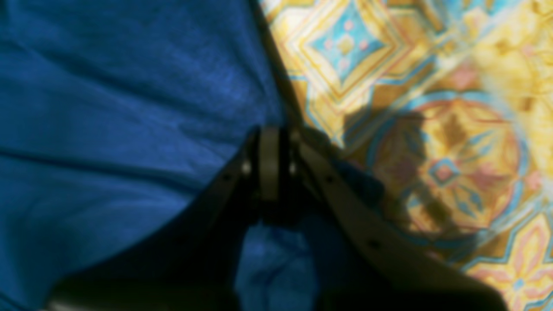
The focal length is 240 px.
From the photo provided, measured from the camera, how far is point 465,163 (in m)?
0.13

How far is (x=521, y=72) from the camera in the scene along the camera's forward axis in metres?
0.12

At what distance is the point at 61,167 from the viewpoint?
14.7cm

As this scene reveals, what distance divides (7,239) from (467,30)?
0.31 m

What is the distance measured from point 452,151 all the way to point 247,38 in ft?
0.42

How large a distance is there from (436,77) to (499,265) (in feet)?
0.39

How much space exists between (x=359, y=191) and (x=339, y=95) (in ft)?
0.18

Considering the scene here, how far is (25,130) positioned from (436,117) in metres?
0.24

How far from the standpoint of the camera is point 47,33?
0.13 meters

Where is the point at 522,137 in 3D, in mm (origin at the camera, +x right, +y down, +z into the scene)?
(132, -10, 126)

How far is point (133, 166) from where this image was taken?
0.14m

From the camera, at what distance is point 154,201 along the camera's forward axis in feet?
0.47

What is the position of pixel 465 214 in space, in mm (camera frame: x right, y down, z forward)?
(109, 34, 136)

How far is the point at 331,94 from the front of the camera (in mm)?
131

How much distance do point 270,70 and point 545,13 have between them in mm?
140

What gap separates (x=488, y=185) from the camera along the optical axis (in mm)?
132

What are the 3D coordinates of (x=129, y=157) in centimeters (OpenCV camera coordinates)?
(-8.9, 0.1, 14.2)

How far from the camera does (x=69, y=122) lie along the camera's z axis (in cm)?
14.2
